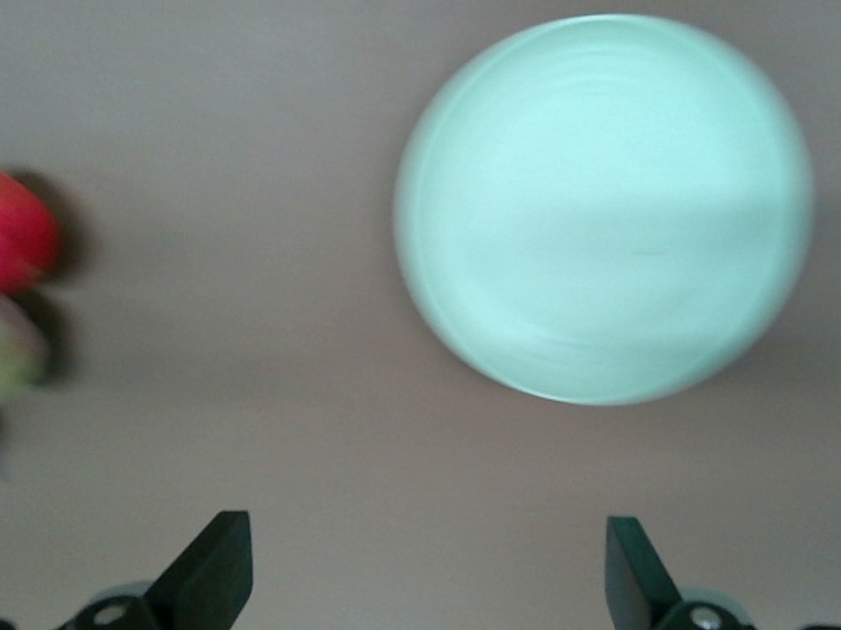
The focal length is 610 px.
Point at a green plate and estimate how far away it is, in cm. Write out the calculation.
Position in the image: (603, 208)
Opposite edges: (603, 16), (603, 403)
Size in pixels = 403 − 16 = 387 px
Physical size ≈ 22.6 cm
Distance = focal length × physical size / size in pixels = 610 × 22.6 / 387 = 35.6 cm
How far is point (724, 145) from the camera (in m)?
0.35
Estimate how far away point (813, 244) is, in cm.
36.3
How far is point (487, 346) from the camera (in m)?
0.39
